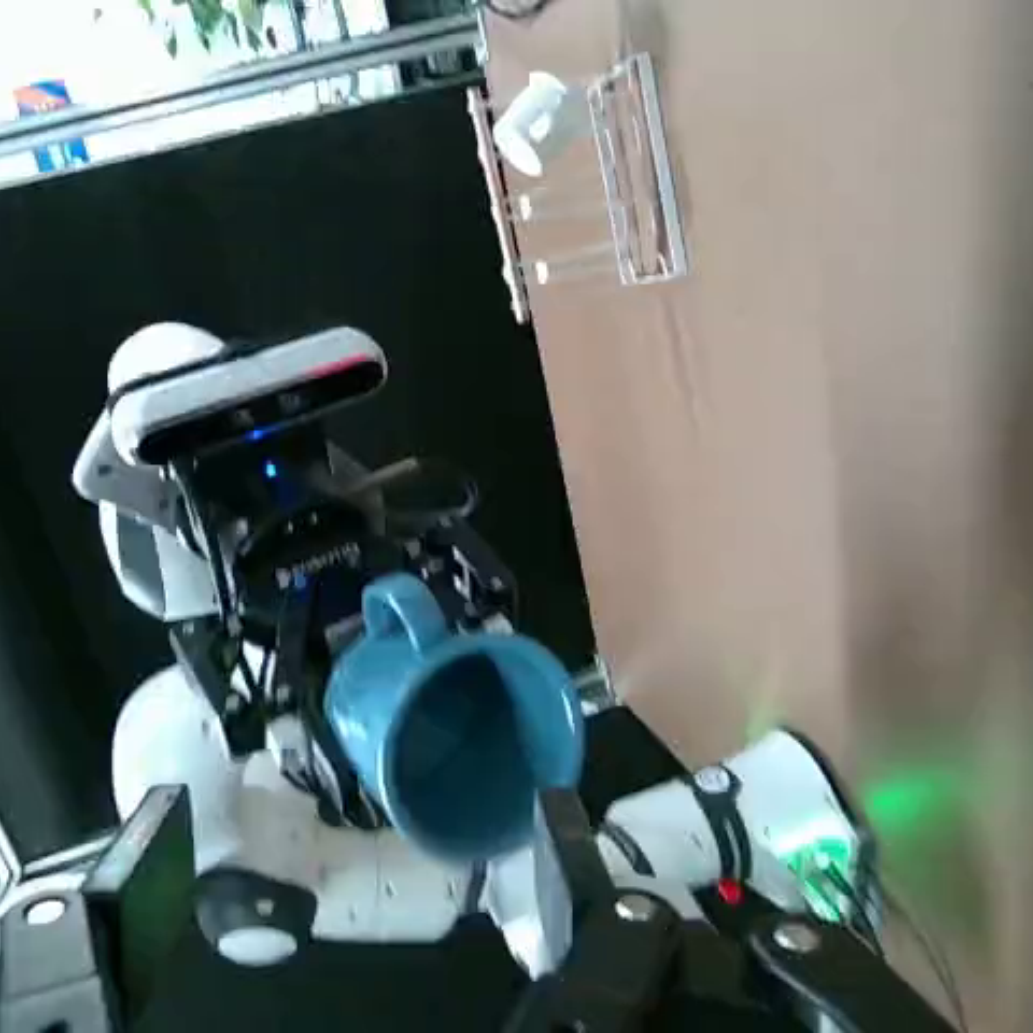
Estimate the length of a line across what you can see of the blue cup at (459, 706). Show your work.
Real span ≈ 5.6 cm
Edge pixels: (396, 825), (497, 636)
Span in pixels = √((497 - 396)² + (825 - 636)²) = 214 px
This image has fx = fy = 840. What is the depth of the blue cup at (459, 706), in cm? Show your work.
Distance from the camera = focal length · real span / span in pixels = 840 · 5.6 / 214 = 22.0 cm
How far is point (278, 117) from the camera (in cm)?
137.5
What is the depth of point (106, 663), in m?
1.545
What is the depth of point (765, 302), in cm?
78.1
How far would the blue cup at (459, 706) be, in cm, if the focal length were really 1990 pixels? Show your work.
Distance from the camera = focal length · real span / span in pixels = 1990 · 5.6 / 214 = 52.1 cm
